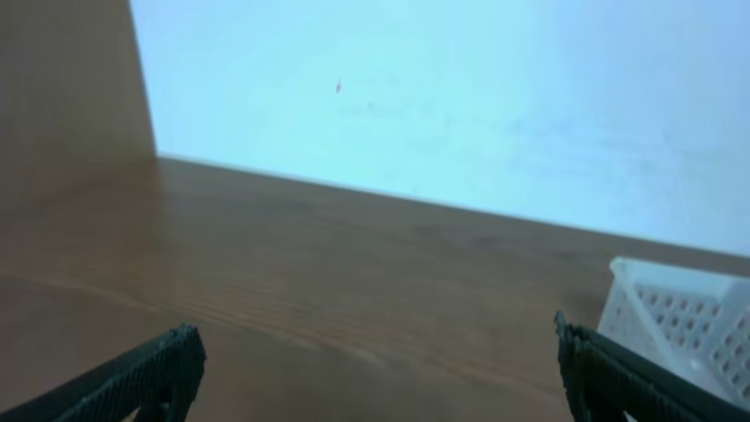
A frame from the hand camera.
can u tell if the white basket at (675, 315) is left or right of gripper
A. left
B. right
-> B.
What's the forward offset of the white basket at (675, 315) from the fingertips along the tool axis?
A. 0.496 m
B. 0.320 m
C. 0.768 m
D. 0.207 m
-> D.
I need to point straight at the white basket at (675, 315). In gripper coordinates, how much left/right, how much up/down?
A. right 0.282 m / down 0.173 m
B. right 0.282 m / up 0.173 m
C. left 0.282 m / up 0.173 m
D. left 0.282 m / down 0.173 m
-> A.
